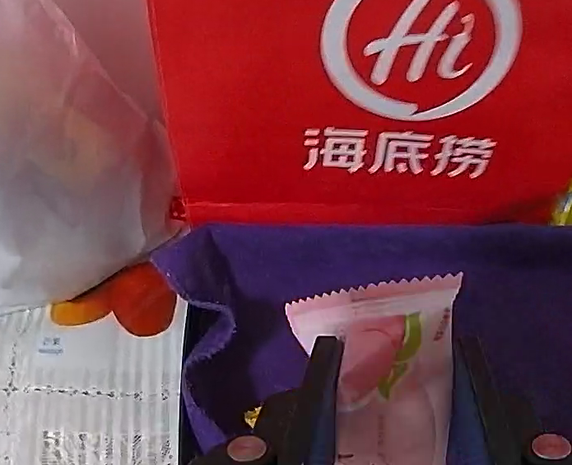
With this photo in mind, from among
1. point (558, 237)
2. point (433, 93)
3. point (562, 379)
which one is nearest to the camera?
point (433, 93)

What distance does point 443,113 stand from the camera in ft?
0.734

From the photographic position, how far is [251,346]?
27.2 centimetres

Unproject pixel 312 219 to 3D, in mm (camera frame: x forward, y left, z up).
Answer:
(285, -15, 7)

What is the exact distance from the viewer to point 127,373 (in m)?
0.267

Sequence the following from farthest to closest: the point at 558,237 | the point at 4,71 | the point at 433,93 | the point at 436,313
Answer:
the point at 558,237 → the point at 433,93 → the point at 4,71 → the point at 436,313

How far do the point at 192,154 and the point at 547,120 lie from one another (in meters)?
0.178

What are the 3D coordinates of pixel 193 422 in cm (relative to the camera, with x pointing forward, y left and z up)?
(21.5, 4.4, -8.4)

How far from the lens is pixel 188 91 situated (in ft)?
0.716

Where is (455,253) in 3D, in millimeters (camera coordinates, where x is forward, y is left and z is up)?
(288, -100, -13)

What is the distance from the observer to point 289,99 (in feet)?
0.731

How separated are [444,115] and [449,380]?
0.152 metres

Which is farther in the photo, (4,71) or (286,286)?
(286,286)

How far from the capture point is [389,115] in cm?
22.7

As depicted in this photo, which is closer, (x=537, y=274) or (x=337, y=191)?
(x=337, y=191)

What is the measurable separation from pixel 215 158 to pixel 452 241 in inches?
5.63

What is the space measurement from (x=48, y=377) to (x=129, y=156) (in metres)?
0.133

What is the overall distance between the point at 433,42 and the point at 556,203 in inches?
6.04

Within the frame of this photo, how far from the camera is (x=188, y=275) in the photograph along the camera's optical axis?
0.259 metres

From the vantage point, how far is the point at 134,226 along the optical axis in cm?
29.0

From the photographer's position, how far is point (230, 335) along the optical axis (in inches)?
9.20

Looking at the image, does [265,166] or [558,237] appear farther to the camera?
[558,237]

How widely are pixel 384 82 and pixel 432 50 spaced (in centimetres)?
2.6
